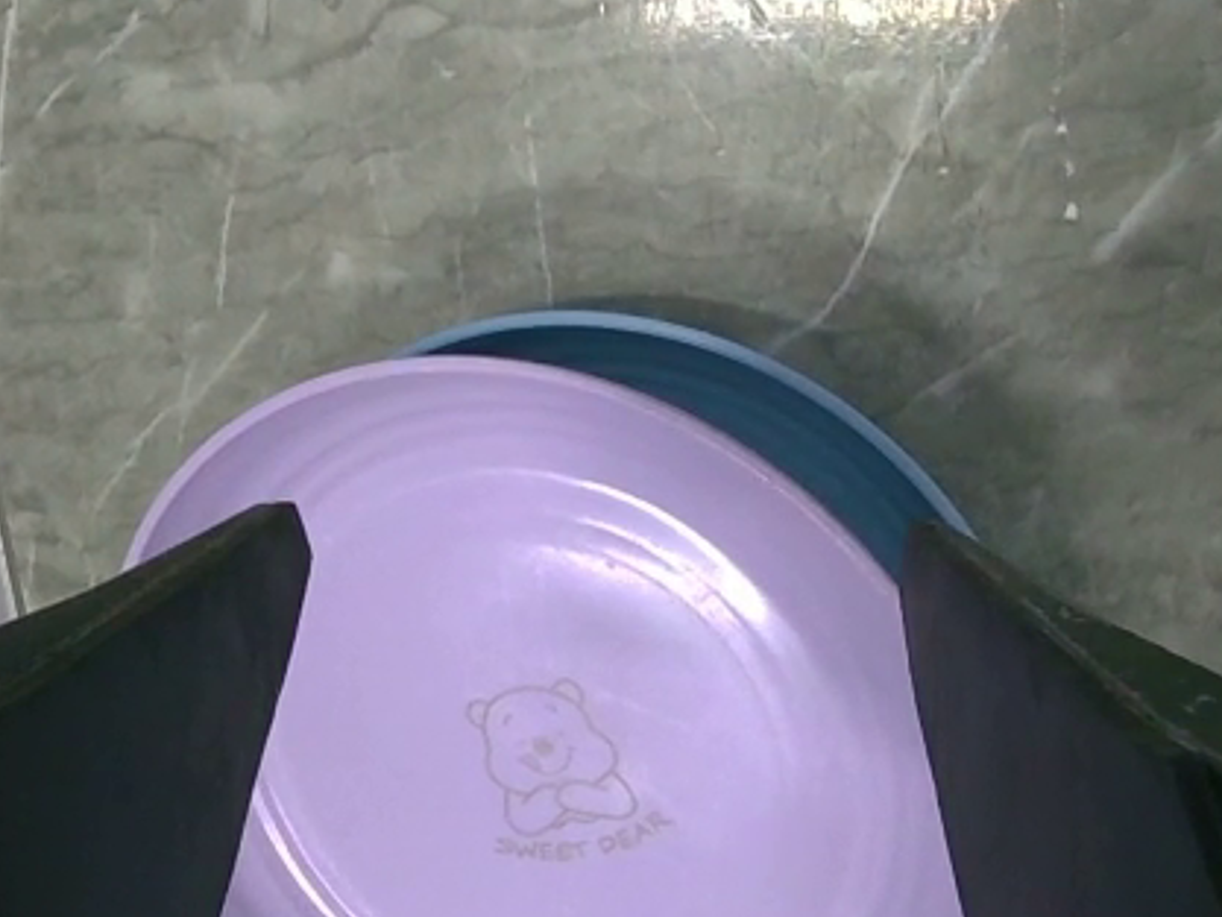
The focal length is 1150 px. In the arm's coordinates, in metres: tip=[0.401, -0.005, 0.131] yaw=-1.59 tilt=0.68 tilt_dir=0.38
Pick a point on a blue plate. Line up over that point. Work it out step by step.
Blue plate: at (863, 476)
Spot straight below the gripper: (713, 424)
Error right in the picture ~ 0.023 m
Error up in the picture ~ -0.018 m
Picture right, in the arm's axes = (cos(yaw), sin(yaw)) = (cos(-1.59), sin(-1.59)) = (-0.019, -1.000)
Picture up, in the arm's axes = (-sin(yaw), cos(yaw)) = (1.000, -0.019)
Move = error right * picture right + error up * picture up = 0.023 * (-0.019, -1.000) + (-0.018) * (1.000, -0.019) = (-0.018, -0.023) m
Goal = tip + move = (0.401, -0.005) + (-0.018, -0.023) = (0.383, -0.028) m
Length of the move = sqrt((-0.018)**2 + (-0.023)**2) = 0.029 m
Lined up to begin with (within 0.02 m)? 0.029 >= 0.02, so no
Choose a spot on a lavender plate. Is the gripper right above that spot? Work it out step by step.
Lavender plate: at (596, 833)
Spot straight below the gripper: (713, 424)
Error right in the picture ~ -0.031 m
Error up in the picture ~ -0.107 m
Picture right, in the arm's axes = (cos(yaw), sin(yaw)) = (cos(-1.59), sin(-1.59)) = (-0.019, -1.000)
Picture up, in the arm's axes = (-sin(yaw), cos(yaw)) = (1.000, -0.019)
Move = error right * picture right + error up * picture up = -0.031 * (-0.019, -1.000) + (-0.107) * (1.000, -0.019) = (-0.106, 0.033) m
Goal = tip + move = (0.401, -0.005) + (-0.106, 0.033) = (0.295, 0.028) m
Length of the move = sqrt((-0.106)**2 + 0.033**2) = 0.111 m
Lined up (within 0.02 m)? 0.111 >= 0.02, so no
